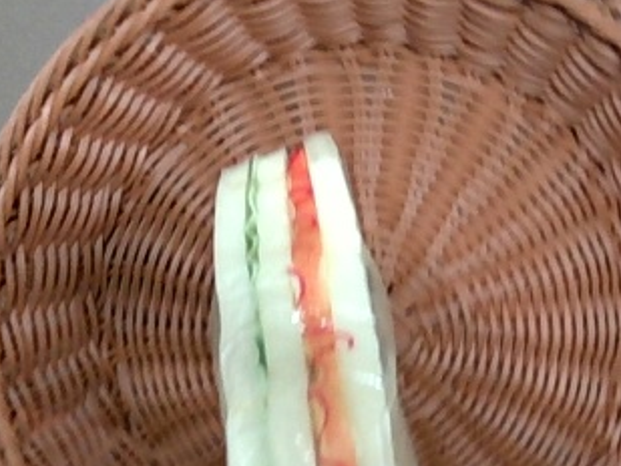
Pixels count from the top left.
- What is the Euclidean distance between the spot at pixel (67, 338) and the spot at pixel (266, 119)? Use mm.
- Roughly 117 mm
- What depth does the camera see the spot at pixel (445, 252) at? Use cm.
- Roughly 30.5 cm
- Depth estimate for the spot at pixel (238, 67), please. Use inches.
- Roughly 12.0 in
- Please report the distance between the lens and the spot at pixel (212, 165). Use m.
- Roughly 0.314 m
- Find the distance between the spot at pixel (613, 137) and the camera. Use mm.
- Roughly 287 mm
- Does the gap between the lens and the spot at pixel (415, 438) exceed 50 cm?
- No
